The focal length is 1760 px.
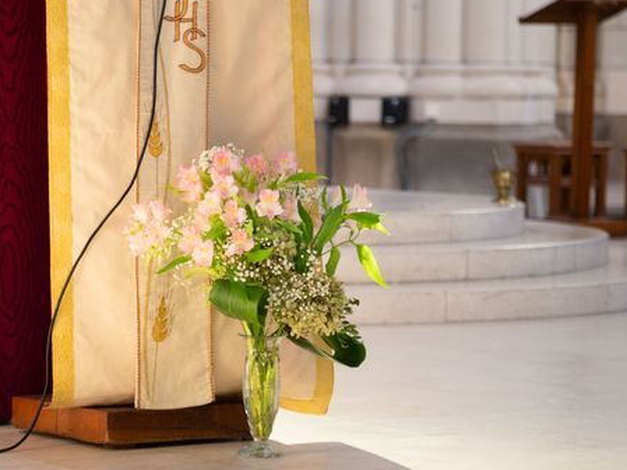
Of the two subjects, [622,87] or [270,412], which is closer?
[270,412]

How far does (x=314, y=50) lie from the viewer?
1367 cm

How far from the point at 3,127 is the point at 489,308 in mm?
3558

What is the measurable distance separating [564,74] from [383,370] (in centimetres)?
985

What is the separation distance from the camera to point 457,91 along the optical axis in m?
13.2

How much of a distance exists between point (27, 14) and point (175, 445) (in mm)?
1255

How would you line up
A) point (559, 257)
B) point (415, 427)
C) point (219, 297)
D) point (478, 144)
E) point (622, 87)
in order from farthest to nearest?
point (622, 87)
point (478, 144)
point (559, 257)
point (415, 427)
point (219, 297)

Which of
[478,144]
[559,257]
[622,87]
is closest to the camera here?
[559,257]

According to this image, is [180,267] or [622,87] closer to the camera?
[180,267]

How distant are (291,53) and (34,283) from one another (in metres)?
0.96

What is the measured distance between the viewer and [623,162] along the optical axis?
15.8 m

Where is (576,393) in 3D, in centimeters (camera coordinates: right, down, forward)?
(88, 54, 592)

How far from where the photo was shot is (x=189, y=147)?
4.67 m

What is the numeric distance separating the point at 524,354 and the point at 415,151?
649 cm

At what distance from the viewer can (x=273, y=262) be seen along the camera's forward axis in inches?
176

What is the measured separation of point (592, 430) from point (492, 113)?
8032 millimetres

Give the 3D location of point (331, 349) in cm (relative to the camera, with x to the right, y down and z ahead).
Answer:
(5, 32, 483)

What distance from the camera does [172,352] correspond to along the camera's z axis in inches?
183

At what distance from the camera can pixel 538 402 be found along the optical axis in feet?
18.8

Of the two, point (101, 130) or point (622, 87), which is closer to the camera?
point (101, 130)

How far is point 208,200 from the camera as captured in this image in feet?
14.4

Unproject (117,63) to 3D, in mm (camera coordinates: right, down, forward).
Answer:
(-515, -452, 4637)

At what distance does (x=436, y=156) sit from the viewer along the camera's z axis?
1319cm
